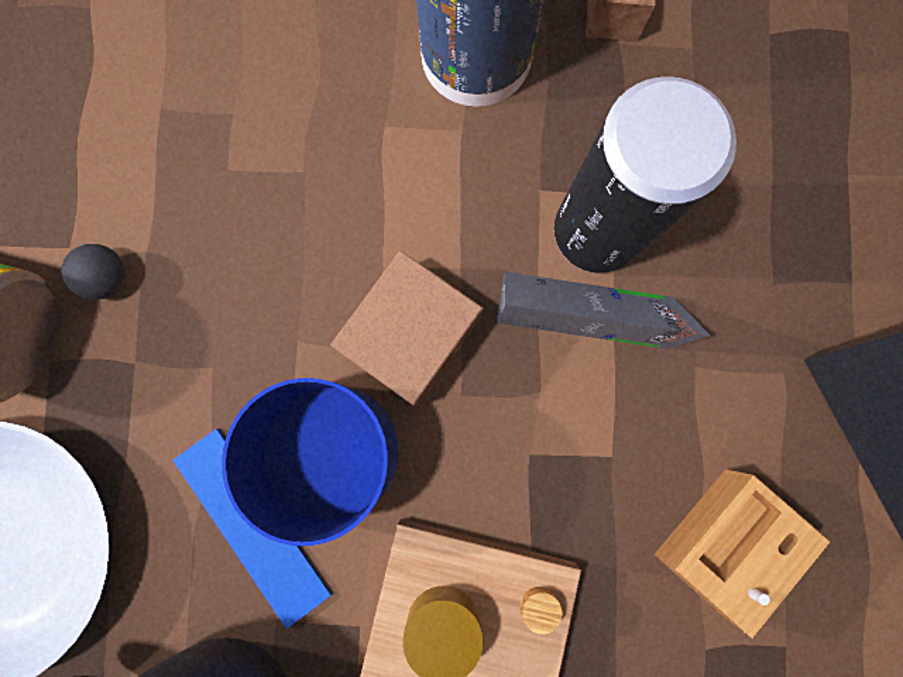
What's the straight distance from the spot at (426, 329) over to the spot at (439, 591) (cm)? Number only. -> 14
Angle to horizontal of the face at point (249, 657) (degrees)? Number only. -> 83
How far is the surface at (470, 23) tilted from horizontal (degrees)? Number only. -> 90
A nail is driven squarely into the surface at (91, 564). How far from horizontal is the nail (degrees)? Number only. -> 50
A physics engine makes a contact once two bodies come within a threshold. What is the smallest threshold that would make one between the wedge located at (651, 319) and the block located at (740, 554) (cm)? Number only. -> 8
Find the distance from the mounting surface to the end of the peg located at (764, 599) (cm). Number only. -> 1
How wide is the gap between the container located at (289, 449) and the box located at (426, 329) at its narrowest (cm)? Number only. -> 1
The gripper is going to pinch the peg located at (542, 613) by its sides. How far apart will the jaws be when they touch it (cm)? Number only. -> 2
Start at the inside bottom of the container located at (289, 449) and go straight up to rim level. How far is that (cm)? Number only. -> 6
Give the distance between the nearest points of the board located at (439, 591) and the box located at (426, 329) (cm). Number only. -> 6
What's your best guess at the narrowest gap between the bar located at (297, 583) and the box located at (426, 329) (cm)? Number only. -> 8
